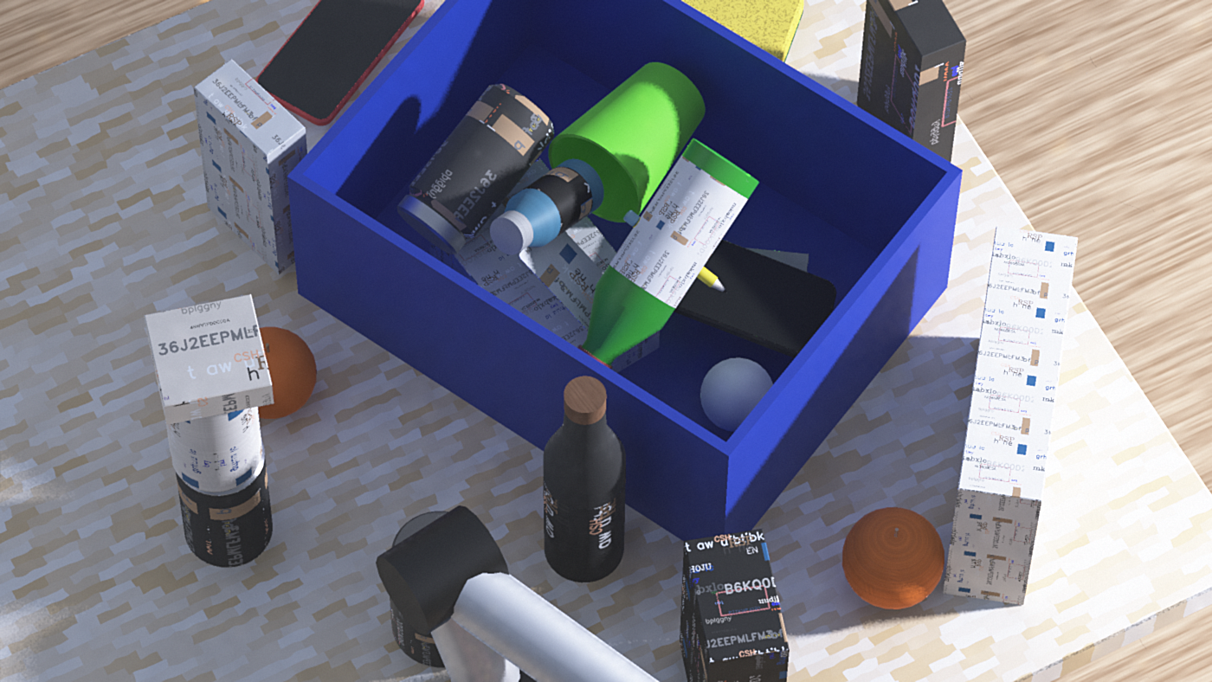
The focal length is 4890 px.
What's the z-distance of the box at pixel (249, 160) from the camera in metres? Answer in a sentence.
The box at pixel (249, 160) is at a depth of 3.66 meters.
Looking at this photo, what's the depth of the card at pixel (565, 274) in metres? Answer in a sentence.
The distance between the lens and the card at pixel (565, 274) is 3.65 meters.
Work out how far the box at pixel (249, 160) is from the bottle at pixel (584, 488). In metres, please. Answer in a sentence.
The real-world distance between the box at pixel (249, 160) and the bottle at pixel (584, 488) is approximately 0.38 meters.
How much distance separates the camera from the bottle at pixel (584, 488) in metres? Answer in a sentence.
From where the picture was taken, the bottle at pixel (584, 488) is about 3.51 meters away.
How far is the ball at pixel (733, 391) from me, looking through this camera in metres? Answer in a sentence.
The camera is separated from the ball at pixel (733, 391) by 3.66 meters.
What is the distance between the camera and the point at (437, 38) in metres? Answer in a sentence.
The estimated depth of the point at (437, 38) from the camera is 3.70 meters.
